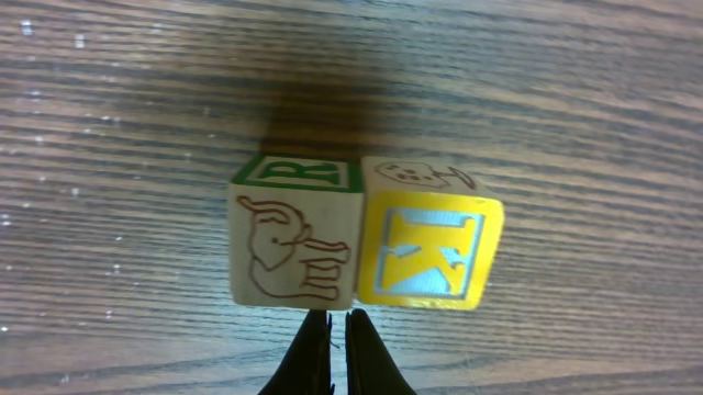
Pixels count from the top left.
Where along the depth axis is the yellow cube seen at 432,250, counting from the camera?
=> 8.0 cm
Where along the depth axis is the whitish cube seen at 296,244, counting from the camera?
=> 7.9 cm
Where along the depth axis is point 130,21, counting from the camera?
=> 9.0 cm
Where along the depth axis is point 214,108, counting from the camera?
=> 9.8 cm
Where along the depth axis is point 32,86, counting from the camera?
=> 9.5 cm
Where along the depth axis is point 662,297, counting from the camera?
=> 12.3 cm
